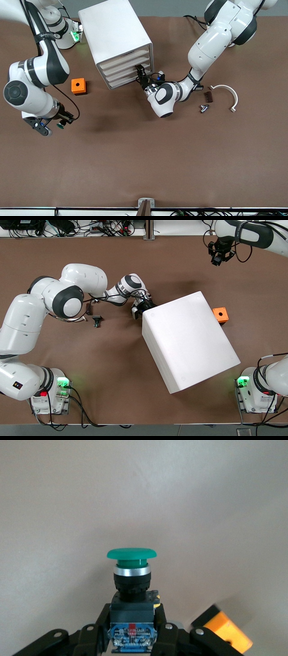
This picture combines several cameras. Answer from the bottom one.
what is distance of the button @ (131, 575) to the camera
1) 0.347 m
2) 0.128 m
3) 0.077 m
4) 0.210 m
2)
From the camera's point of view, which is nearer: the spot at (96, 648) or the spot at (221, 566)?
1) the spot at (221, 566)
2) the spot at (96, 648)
2)
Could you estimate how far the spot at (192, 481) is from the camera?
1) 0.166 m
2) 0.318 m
2)
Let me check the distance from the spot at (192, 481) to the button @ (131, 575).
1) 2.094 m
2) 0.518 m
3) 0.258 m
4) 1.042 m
3)
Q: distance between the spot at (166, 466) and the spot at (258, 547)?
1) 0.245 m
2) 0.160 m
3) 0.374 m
1)
